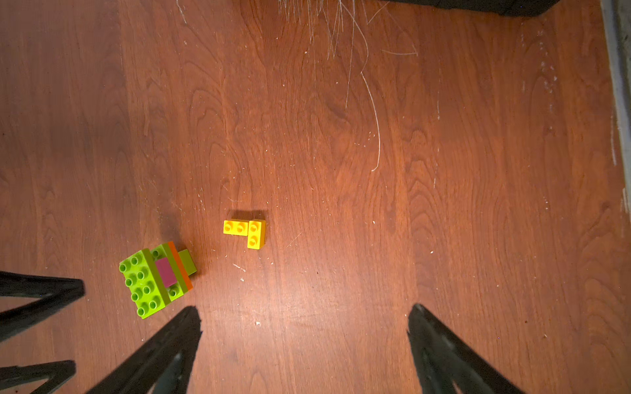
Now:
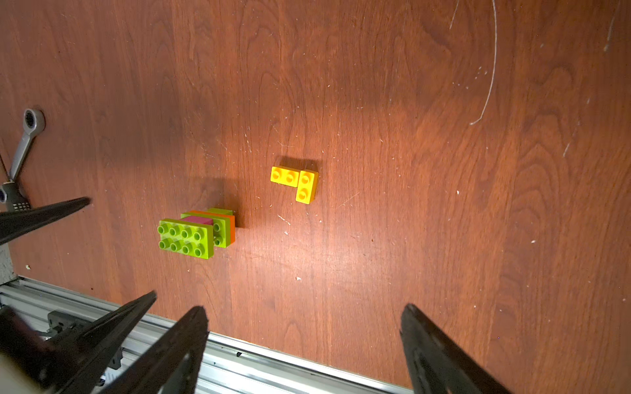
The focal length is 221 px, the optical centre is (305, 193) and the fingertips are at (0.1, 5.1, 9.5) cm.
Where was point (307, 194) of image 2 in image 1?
[257, 240]
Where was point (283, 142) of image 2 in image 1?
[233, 198]
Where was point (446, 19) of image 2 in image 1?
[342, 102]
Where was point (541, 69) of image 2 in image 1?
[406, 131]
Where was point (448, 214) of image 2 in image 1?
[371, 241]
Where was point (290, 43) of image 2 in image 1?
[232, 121]
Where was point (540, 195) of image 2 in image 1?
[427, 216]
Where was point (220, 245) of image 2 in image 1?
[176, 295]
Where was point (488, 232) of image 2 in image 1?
[401, 250]
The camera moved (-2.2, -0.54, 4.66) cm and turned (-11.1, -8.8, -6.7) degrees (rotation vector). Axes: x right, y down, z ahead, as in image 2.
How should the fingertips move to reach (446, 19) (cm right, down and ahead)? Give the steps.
Same point in image 1: (342, 102)
Lens distortion: small
Without the rotation = (342, 102) rotated by (11.1, 8.8, 6.7) degrees = (399, 49)
Parallax in x = 399 - 446 = -47 px
Pixels from centre = 399 - 305 = 94 px
Depth = (focal length * move right - pixels from centre * move ahead) / parallax = (221 * (-2.2) - 94 * 4.66) / (-47) = (-486.2 - 438.04) / (-47) = -924.24 / (-47) = 19.7 cm
Right of the camera: about 12.7 cm
Down from the camera: about -14.4 cm
Offset = (right, down, depth) - fingertips = (12.7, -14.4, 19.7) - (0.1, 5.1, 9.5) = (12.6, -19.5, 10.2) cm
Between the fingers? no
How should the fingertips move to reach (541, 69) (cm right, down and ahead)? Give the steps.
Same point in image 1: (406, 131)
Lens distortion: small
Without the rotation = (406, 131) rotated by (11.1, 8.8, 6.7) degrees = (471, 90)
Parallax in x = 471 - 541 = -70 px
Pixels from centre = 471 - 305 = 166 px
Depth = (focal length * move right - pixels from centre * move ahead) / parallax = (221 * (-2.2) - 166 * 4.66) / (-70) = (-486.2 - 773.56) / (-70) = -1259.76 / (-70) = 18.0 cm
Right of the camera: about 19.3 cm
Down from the camera: about -9.4 cm
Offset = (right, down, depth) - fingertips = (19.3, -9.4, 18.0) - (0.1, 5.1, 9.5) = (19.2, -14.5, 8.5) cm
Between the fingers? no
